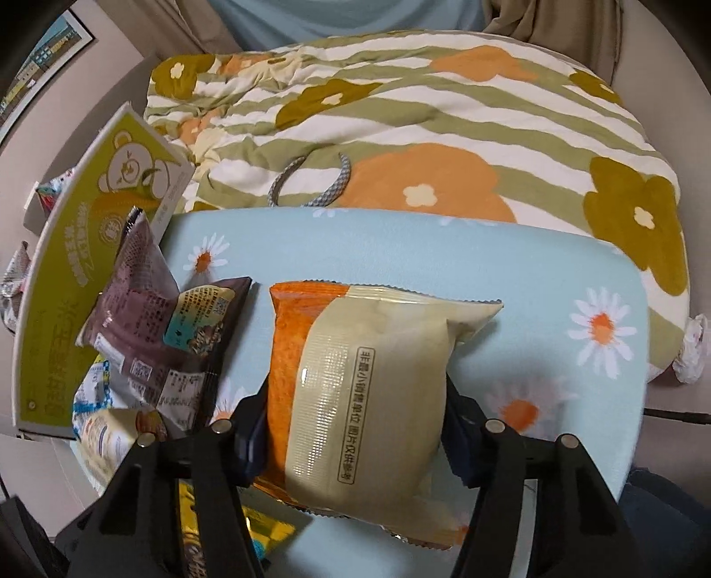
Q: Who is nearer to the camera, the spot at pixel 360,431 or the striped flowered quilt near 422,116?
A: spot at pixel 360,431
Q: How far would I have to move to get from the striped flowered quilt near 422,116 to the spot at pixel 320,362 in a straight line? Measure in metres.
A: 0.513
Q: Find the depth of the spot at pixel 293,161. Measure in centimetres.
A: 45.6
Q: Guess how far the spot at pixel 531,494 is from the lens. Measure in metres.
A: 0.092
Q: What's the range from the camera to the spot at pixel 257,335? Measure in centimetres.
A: 15.9
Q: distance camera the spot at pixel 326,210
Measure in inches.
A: 6.9
